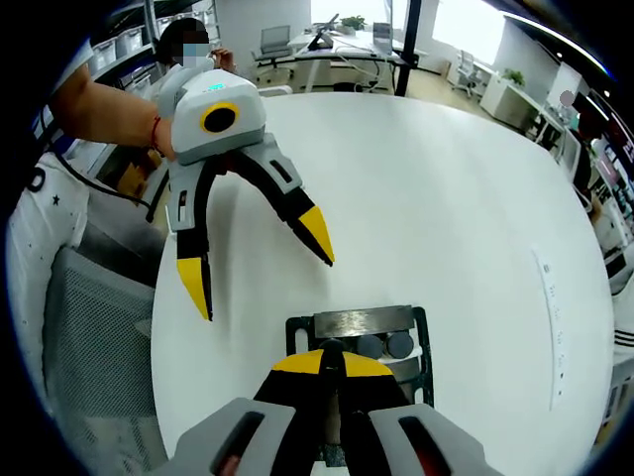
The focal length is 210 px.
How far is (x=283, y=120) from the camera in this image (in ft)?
1.157

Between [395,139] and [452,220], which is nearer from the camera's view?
[452,220]

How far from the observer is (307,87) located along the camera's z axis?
53.26 inches

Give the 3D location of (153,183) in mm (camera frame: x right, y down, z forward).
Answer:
(-1284, -499, 1098)

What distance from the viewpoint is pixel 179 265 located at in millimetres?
128

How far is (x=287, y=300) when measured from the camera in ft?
0.680

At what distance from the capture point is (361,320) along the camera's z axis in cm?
15.6

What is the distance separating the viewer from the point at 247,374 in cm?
17.3

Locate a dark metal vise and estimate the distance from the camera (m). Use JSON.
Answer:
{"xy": [422, 326], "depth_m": 0.188}

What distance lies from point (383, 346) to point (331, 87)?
268.5 cm

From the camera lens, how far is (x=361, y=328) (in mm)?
152

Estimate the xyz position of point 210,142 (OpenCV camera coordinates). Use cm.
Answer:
(-8.3, -7.8, 11.9)

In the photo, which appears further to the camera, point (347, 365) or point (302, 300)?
point (302, 300)

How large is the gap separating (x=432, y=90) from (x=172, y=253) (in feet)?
11.699

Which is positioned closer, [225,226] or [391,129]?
[225,226]

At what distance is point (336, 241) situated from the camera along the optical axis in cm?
23.6

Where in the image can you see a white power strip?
(552, 326)

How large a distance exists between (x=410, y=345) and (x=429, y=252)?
5.37 inches

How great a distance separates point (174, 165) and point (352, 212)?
201mm
